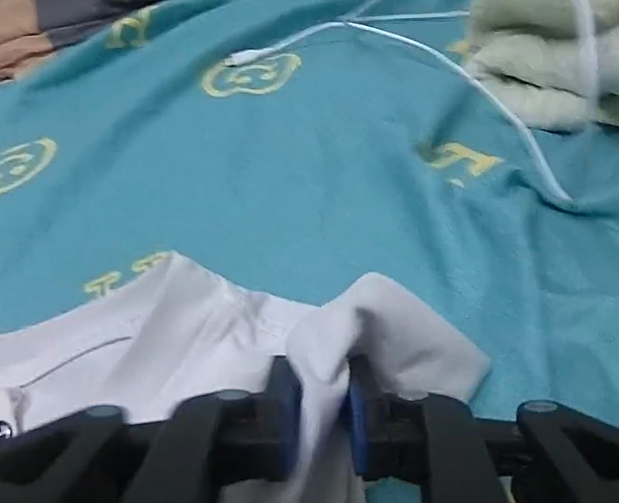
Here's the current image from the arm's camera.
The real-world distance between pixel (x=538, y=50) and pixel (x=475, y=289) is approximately 22.9cm.
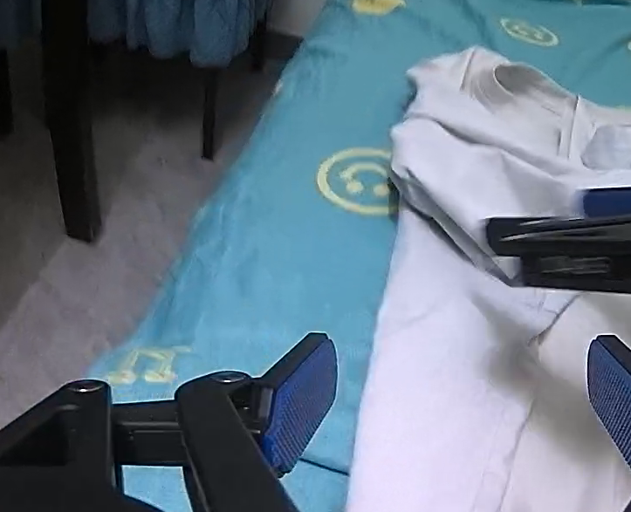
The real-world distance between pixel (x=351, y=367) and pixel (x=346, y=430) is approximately 4.3cm.
